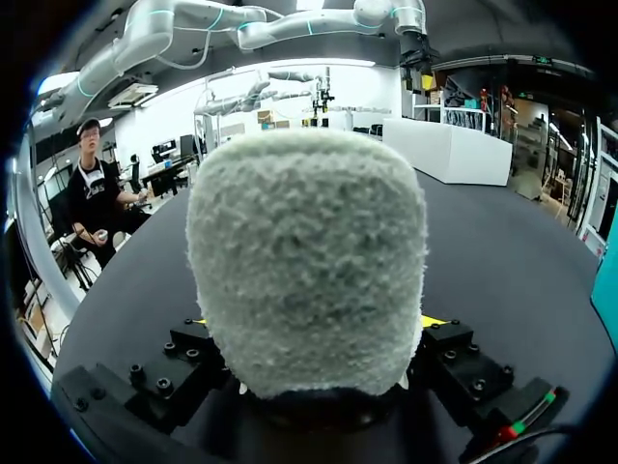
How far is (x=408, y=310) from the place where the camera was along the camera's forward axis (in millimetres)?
51

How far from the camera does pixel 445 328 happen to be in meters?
0.068

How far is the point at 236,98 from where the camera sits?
4.326 feet

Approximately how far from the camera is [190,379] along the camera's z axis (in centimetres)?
4.4

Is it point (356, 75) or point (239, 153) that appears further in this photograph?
point (356, 75)

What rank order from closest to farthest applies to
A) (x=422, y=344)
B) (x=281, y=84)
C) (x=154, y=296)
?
(x=422, y=344), (x=154, y=296), (x=281, y=84)

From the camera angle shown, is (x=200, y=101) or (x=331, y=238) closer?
(x=331, y=238)

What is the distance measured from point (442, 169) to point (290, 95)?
222.7 centimetres

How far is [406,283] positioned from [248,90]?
1677 millimetres

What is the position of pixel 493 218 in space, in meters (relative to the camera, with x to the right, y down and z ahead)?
(0.291, -0.032, 0.254)

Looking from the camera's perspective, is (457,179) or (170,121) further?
(170,121)

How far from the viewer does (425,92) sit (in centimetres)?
353.1

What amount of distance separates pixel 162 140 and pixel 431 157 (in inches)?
222.55

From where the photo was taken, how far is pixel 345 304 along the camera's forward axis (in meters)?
0.045

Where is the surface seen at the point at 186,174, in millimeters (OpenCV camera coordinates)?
(-2599, -1212, 3109)

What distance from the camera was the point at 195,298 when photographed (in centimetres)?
15.0

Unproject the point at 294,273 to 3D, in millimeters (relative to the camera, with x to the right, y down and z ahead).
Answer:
(-6, 7, 42)

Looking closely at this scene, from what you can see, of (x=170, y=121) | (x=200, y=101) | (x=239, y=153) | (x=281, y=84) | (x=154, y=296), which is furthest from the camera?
(x=170, y=121)

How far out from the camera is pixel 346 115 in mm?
3393

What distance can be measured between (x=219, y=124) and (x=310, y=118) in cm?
229.4

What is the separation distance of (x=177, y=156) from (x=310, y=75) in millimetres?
4104

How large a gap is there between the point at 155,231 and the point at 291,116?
162.06 inches

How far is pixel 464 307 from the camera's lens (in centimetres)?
12.9
